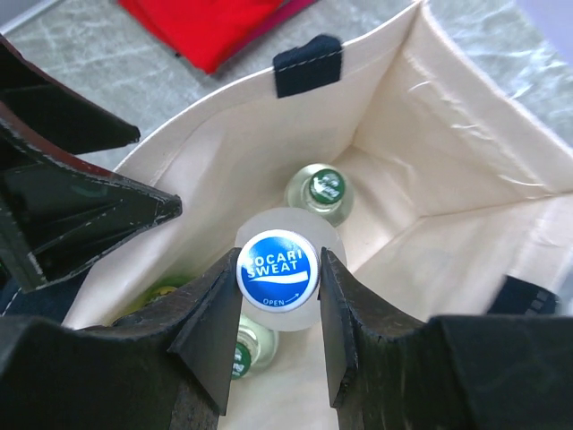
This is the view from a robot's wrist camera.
Out of the point at [495, 141] and the point at [35, 167], which one is the farther away?
point at [495, 141]

Along the camera's viewing axis, how much farther is the point at [292, 351] than the point at [67, 217]? Give it in centimeters. Number only.
16.1

Measured from the camera, is the point at [232, 289] farther than the point at [72, 50]?
no

Distance of the Pocari Sweat bottle at [276, 271] from the lens? Give it in centimeters. Number only.
12.4

